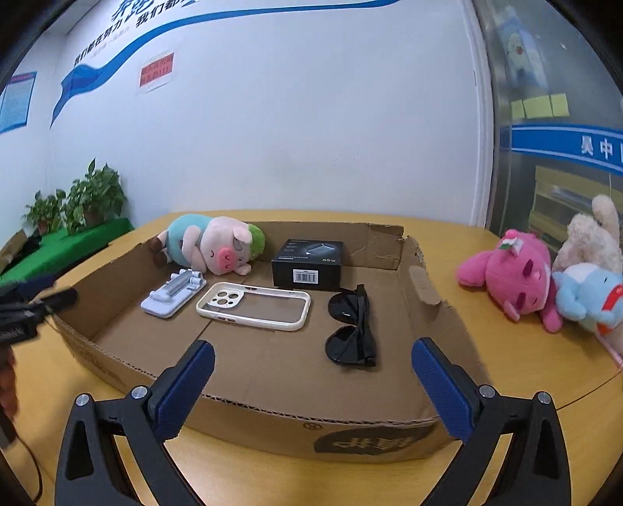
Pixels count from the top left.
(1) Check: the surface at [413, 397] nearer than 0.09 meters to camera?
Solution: No.
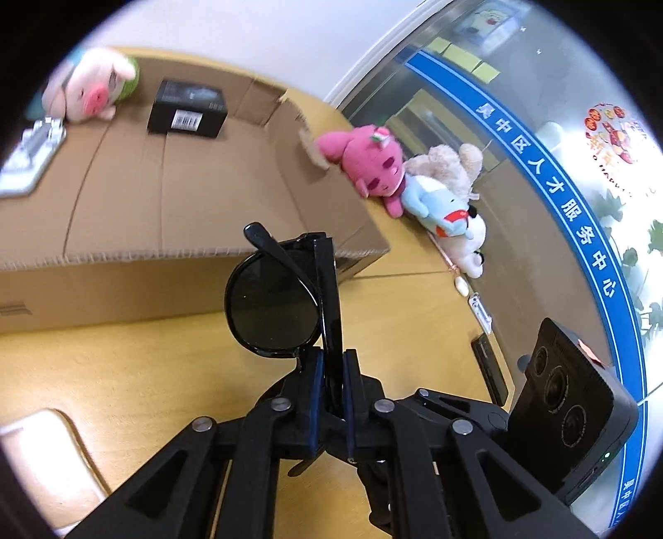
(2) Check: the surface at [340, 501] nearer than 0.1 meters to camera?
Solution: No.
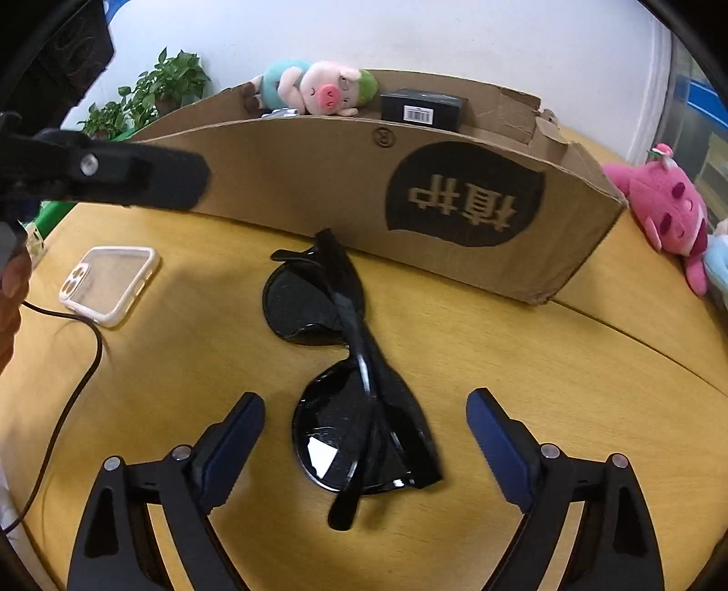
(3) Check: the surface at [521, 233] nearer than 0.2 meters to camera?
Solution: Yes.
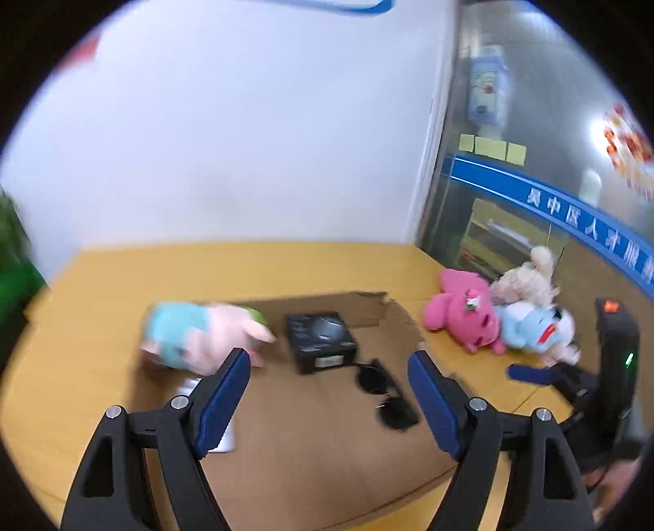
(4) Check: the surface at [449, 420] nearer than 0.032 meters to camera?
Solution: No.
